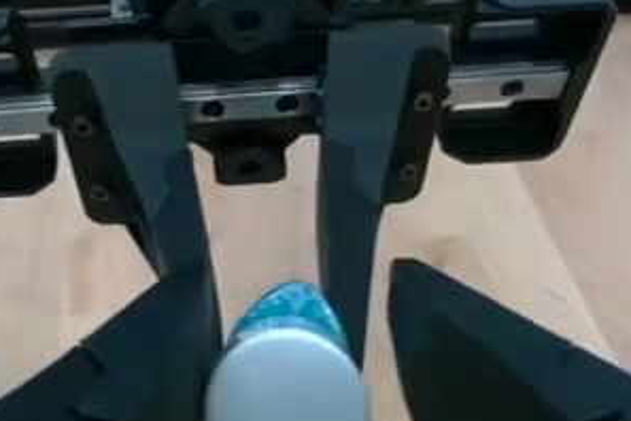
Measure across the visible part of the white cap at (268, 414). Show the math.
Real size ≈ 2.1 cm
Endpoints: (207, 414), (368, 414)
Size in pixels = 368 - 207 = 161 px
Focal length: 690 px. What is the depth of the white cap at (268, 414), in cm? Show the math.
Depth = focal length · real size / size in pixels = 690 · 2.1 / 161 = 9.0 cm
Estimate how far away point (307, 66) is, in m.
0.181
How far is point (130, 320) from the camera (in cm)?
8.3
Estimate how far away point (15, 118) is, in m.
0.179
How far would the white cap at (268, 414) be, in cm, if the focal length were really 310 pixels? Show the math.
Depth = focal length · real size / size in pixels = 310 · 2.1 / 161 = 4.0 cm
